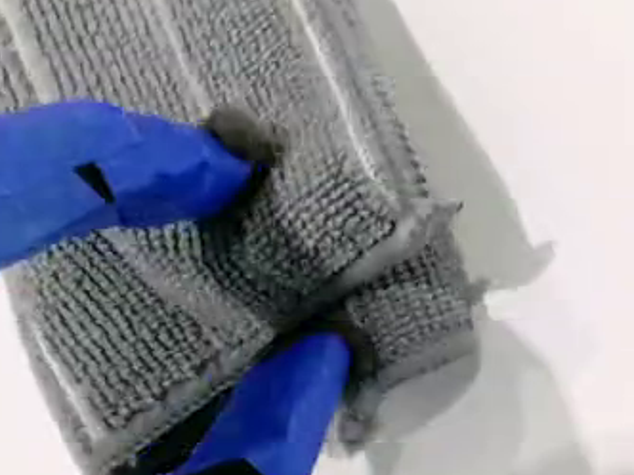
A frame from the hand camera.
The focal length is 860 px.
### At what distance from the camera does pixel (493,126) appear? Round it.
about 15 cm

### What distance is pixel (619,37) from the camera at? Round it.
about 13 cm

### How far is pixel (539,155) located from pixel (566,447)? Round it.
about 5 cm

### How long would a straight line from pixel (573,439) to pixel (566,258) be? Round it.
about 3 cm

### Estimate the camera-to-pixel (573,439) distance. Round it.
about 15 cm

